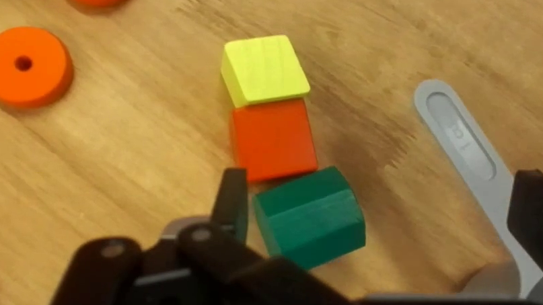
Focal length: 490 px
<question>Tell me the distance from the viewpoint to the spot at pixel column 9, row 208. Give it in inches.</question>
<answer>8.6</answer>
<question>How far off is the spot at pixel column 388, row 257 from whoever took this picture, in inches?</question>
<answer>9.4</answer>
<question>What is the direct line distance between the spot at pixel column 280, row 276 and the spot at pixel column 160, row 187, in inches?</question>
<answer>5.7</answer>
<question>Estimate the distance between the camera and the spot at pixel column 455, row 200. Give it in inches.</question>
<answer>9.8</answer>
